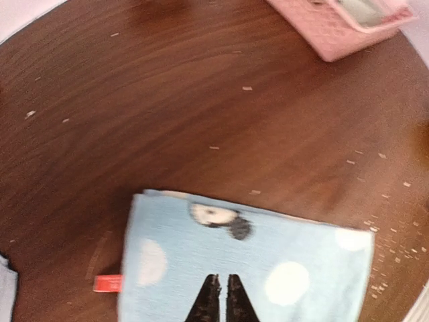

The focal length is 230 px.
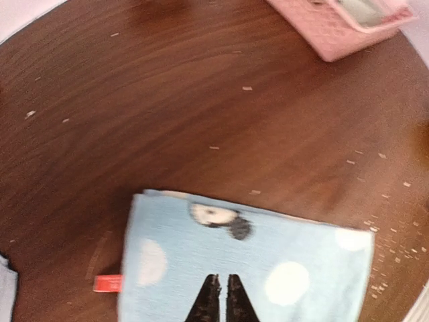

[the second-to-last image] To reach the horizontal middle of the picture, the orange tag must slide right.
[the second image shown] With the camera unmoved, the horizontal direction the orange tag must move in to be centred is right.
